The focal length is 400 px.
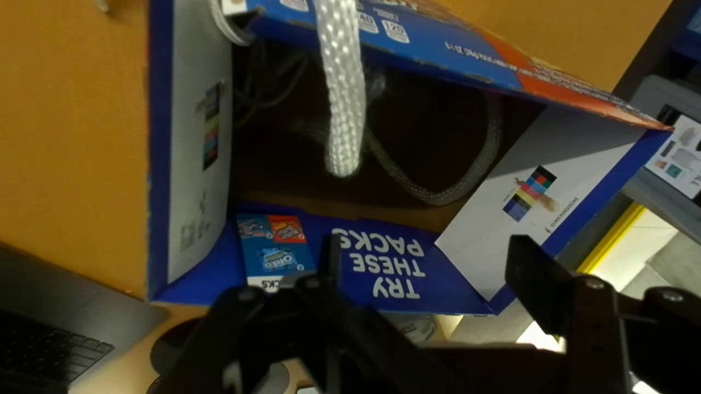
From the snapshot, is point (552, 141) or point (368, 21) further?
point (552, 141)

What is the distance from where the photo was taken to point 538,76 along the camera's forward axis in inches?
7.86

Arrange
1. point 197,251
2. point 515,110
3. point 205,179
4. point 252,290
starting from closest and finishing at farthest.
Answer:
1. point 252,290
2. point 205,179
3. point 197,251
4. point 515,110

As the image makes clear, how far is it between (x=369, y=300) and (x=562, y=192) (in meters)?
0.146

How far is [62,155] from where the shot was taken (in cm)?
37.5

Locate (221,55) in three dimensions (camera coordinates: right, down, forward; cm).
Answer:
(-5.5, -6.1, 17.0)

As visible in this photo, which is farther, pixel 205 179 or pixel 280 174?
pixel 280 174

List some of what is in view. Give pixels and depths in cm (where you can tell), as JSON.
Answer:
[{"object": "box wall", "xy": [460, 54], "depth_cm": 17.5}, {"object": "thick rope", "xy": [345, 98]}]

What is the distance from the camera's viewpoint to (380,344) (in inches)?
3.44

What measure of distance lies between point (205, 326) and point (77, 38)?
0.327 m

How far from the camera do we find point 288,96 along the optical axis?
1.273ft

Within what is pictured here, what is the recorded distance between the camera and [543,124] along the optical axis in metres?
0.280

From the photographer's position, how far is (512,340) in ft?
11.127

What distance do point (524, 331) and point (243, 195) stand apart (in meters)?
3.580

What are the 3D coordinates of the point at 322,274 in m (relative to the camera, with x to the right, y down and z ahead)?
(-0.009, 0.024, 0.126)

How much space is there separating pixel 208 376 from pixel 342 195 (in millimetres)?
270

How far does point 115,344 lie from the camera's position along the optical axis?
0.548m

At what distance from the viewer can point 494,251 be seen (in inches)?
11.72
